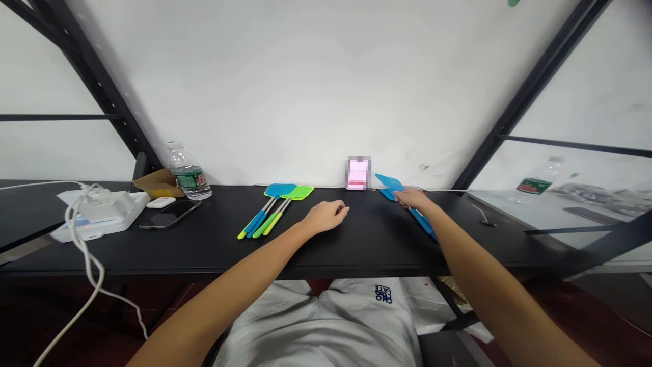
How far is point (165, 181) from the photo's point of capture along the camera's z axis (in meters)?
0.518

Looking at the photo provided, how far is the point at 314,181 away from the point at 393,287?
473 millimetres

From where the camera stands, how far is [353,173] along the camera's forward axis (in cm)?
57.8

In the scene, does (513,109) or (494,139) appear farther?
(494,139)

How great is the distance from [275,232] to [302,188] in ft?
0.798

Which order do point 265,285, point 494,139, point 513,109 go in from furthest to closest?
point 494,139 → point 513,109 → point 265,285

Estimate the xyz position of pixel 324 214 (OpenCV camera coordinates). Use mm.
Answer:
(-11, 90, 357)

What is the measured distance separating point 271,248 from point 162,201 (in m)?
0.443

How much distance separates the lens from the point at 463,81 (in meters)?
0.458

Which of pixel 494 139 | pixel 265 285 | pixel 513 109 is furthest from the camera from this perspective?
pixel 494 139

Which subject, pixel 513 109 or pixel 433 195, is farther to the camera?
pixel 433 195

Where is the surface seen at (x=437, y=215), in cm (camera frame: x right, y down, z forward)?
(23.6, 9.2, 35.6)

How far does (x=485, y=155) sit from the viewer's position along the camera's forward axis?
584mm

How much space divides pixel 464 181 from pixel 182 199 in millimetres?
1030

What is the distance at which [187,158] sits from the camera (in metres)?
0.451

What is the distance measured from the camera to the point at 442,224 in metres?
0.341

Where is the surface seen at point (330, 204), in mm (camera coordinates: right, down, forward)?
(4, 64, 379)

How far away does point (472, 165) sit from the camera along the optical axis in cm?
61.8

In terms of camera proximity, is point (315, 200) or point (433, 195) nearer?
point (315, 200)

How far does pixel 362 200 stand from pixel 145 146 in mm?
740

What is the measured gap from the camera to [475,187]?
2.361 feet

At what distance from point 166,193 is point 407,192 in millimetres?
721

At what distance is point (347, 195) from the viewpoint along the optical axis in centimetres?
60.9
